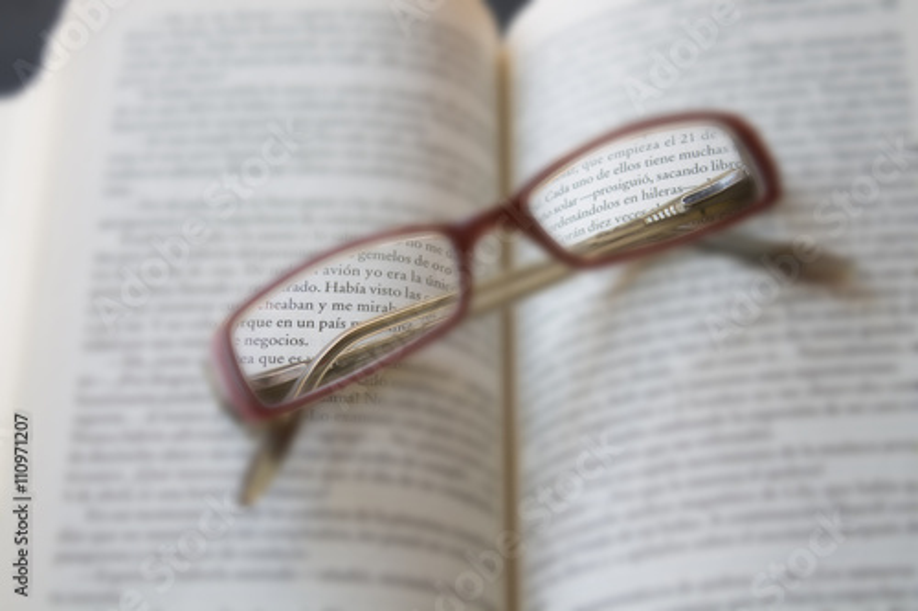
The distance from the red eyeglass frame near x=465, y=250 to the reading glasses on book near x=439, y=266 is 10 millimetres.
In the real world, the longest dimension of the red eyeglass frame near x=465, y=250 is about 131 millimetres.
The object referred to as the reading glasses on book near x=439, y=266 is roughly 129 millimetres long.
Looking through the camera, the reading glasses on book near x=439, y=266 is about 324 millimetres away.
From the lens, the red eyeglass frame near x=465, y=250 is about 332 millimetres away.
